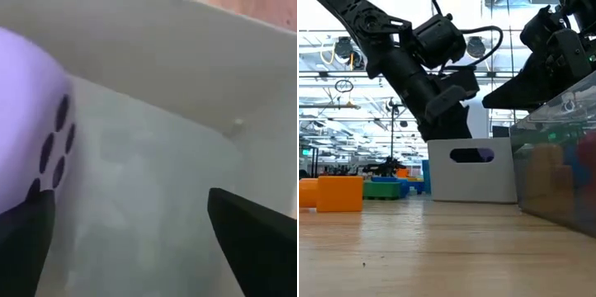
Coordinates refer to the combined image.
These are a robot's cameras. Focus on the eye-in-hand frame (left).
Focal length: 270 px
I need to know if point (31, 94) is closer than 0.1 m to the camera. yes
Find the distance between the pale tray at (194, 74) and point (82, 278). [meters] I get 0.126 m.
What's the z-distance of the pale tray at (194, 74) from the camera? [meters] 0.153 m from the camera.
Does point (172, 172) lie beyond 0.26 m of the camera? no
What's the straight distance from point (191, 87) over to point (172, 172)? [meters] Somewhere around 0.051 m.
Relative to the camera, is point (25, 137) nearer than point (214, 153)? yes
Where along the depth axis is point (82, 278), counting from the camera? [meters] Roughly 0.137 m from the viewpoint.
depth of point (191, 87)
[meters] Close to 0.161 m.
